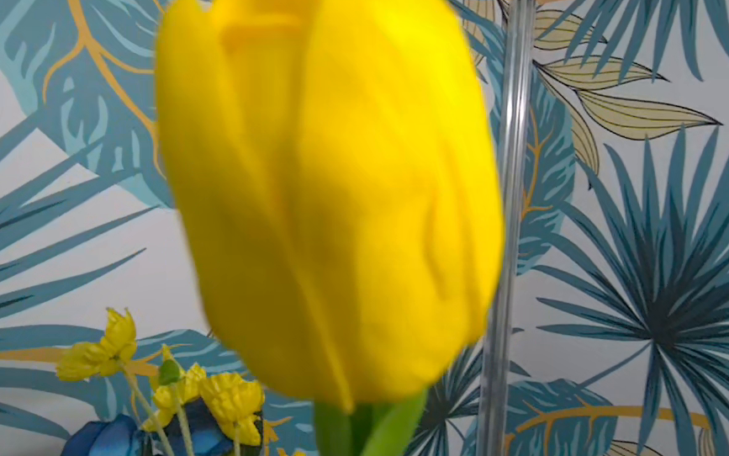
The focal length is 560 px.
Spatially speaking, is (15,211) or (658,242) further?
(658,242)

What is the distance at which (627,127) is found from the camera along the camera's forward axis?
84.6 cm

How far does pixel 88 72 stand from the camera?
54.9 cm

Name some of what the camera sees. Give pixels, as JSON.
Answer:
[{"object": "yellow tulip", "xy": [326, 167]}]

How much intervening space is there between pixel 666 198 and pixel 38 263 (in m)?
0.791

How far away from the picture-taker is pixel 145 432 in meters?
0.421

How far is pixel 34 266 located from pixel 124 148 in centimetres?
13.6

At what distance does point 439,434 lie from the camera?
973 mm

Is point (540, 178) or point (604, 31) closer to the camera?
point (604, 31)

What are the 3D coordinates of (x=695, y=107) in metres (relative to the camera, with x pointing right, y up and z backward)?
(0.453, 0.157, -0.772)

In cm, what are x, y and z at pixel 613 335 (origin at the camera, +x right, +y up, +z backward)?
(37.5, -14.8, -87.6)

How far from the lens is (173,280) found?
64.0cm

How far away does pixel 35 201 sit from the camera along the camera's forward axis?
1.751ft

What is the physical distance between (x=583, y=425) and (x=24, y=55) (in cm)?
89.2

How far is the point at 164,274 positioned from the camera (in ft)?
2.071

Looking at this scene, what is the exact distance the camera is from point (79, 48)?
53.9 centimetres

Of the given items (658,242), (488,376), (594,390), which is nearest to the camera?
(658,242)

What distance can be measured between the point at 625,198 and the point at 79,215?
73.6 centimetres
